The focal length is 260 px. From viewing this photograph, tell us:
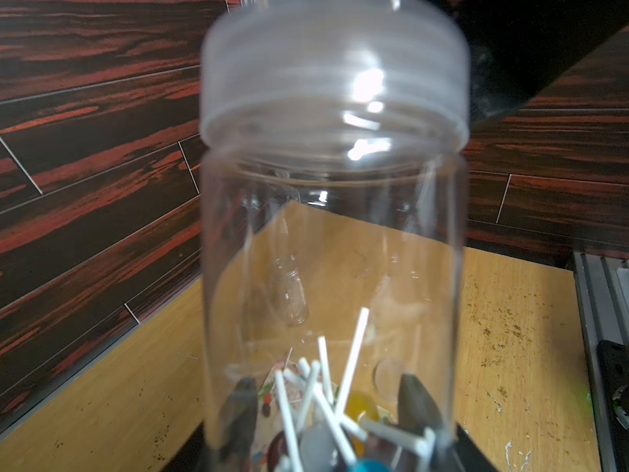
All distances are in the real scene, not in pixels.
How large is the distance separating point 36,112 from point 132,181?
14.2 centimetres

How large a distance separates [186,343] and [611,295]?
0.736 metres

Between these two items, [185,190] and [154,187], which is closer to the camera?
[154,187]

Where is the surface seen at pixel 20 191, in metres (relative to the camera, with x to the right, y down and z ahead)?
(-0.405, -0.057, 0.380)

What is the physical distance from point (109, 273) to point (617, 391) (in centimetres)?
77.7

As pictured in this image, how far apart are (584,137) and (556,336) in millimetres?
307

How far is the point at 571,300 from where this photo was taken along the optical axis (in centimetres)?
43.8

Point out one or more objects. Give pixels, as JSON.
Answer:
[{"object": "capped jar", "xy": [335, 244]}]

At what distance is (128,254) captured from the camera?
508mm

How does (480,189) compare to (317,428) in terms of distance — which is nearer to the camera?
(317,428)

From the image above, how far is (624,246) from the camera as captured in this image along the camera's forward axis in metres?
0.458

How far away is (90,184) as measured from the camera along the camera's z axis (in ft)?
1.453

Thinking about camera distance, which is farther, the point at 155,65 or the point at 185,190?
the point at 185,190

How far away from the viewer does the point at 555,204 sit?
487mm

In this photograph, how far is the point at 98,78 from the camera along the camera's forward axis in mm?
434

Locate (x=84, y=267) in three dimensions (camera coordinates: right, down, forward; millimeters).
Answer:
(-383, 50, 454)

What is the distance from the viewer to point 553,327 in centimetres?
40.7

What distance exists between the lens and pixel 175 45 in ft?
1.713
